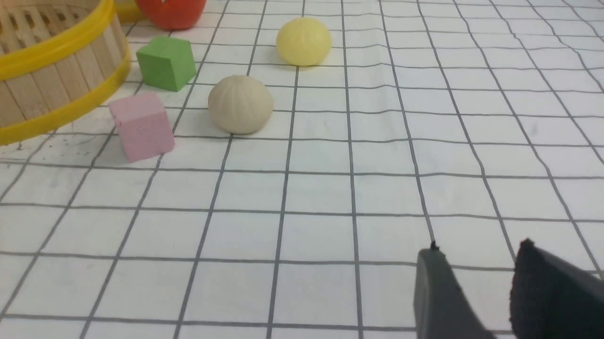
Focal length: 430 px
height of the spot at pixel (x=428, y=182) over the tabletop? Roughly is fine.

0 cm

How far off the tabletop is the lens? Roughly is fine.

22 cm

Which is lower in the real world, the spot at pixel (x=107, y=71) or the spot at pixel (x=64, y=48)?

the spot at pixel (x=107, y=71)

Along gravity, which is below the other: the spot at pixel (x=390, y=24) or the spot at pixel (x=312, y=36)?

the spot at pixel (x=390, y=24)

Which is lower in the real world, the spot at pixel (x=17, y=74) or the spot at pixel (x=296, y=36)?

the spot at pixel (x=296, y=36)

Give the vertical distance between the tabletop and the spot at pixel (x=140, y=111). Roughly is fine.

4 cm

